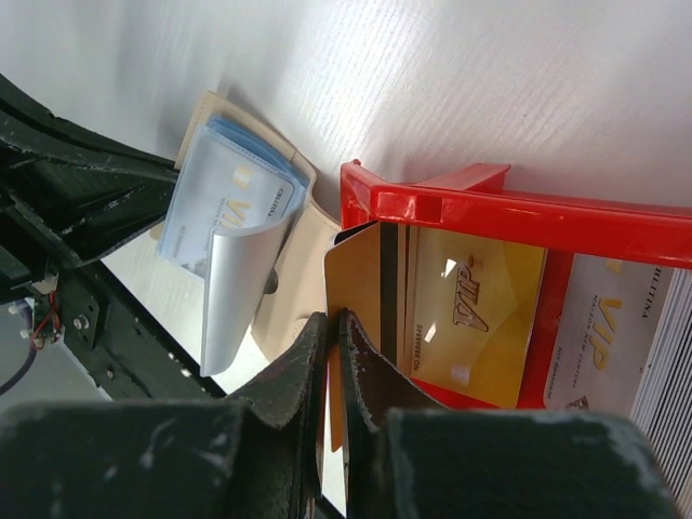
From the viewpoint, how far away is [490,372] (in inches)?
7.36

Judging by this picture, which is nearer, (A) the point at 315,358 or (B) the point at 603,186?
(A) the point at 315,358

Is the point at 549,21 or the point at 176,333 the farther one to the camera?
the point at 176,333

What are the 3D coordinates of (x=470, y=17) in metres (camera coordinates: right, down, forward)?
(0.048, -0.095, 0.162)

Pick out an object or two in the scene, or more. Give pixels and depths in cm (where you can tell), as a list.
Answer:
- gold-orange card (362, 271): 14.1 cm
- gold VIP card (476, 314): 18.2 cm
- silver-white card (616, 346)
- card holder (293, 285): 24.4 cm

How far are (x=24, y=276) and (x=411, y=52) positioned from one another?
21.8cm

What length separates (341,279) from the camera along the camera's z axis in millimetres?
131

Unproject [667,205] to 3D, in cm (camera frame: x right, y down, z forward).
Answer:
(11.3, -2.0, 14.7)

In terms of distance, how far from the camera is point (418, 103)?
18.2 centimetres

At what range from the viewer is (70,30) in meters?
0.289

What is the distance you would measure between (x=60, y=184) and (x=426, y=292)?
18.9 centimetres

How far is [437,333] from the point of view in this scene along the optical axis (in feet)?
0.625

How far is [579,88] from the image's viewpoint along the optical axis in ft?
0.495

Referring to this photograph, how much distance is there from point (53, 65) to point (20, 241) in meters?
0.173

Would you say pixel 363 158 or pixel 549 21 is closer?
pixel 549 21

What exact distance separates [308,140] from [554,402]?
0.545 feet

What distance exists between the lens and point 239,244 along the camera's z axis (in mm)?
202

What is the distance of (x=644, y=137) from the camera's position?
0.145 meters
